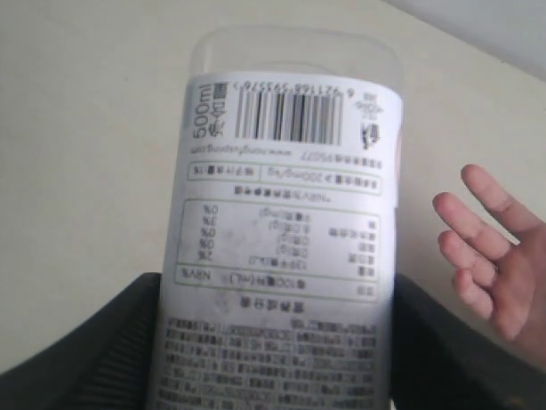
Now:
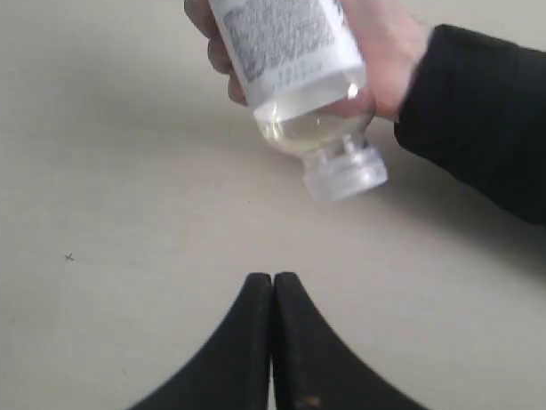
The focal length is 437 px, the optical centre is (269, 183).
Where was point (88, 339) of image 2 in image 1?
out of view
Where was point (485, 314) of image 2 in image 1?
out of view
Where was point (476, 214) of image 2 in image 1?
out of view
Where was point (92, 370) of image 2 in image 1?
out of view
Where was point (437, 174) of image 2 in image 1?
out of view
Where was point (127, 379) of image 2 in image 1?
out of view
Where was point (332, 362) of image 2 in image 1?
on the gripper
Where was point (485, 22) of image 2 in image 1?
out of view
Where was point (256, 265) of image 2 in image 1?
out of view
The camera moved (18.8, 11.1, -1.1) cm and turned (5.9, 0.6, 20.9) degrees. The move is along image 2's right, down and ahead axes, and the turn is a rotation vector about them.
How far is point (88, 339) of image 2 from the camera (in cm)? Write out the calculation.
Match in image 1: out of view, so can't triangulate
Depth ~ 33.8 cm
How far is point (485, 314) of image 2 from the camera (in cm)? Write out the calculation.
Match in image 1: out of view, so can't triangulate
Depth ~ 31.8 cm
